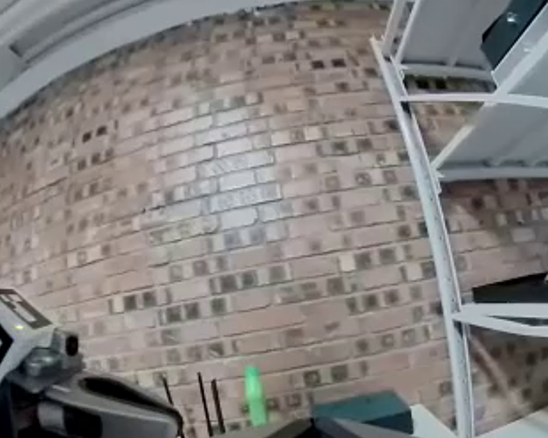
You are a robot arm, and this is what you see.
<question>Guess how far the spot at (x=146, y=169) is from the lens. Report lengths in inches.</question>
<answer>That's 35.0 inches.</answer>
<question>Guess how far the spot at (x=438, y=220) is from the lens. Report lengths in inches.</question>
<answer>That's 25.7 inches.</answer>
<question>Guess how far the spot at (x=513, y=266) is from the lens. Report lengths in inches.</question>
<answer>That's 24.7 inches.</answer>
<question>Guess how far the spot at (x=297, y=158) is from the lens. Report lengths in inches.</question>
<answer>That's 32.4 inches.</answer>
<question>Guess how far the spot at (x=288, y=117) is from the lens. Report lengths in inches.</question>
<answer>That's 34.3 inches.</answer>
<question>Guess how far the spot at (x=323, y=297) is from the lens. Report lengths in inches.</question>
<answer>That's 27.1 inches.</answer>
